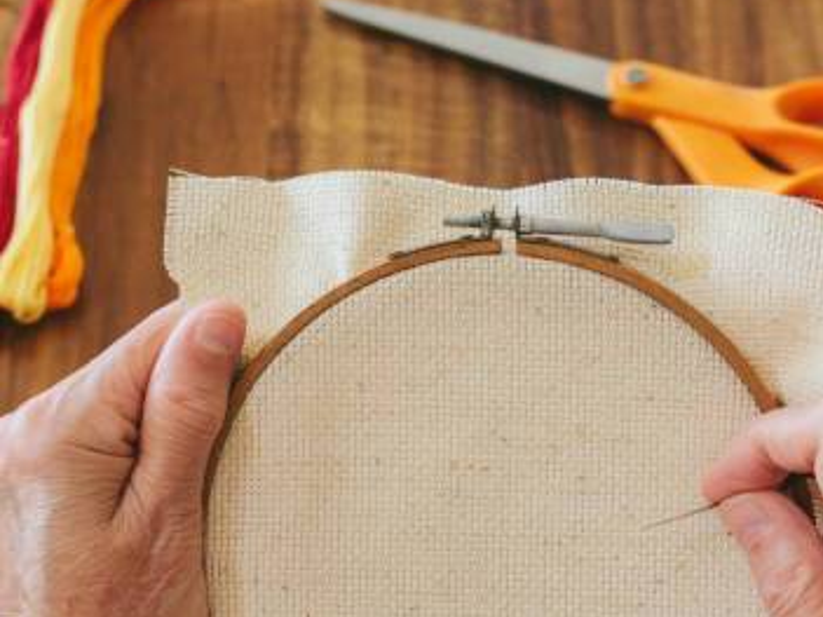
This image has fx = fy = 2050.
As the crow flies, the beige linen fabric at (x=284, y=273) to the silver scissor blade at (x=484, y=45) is 13 centimeters.
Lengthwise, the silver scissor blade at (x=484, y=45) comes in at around 9 centimeters.
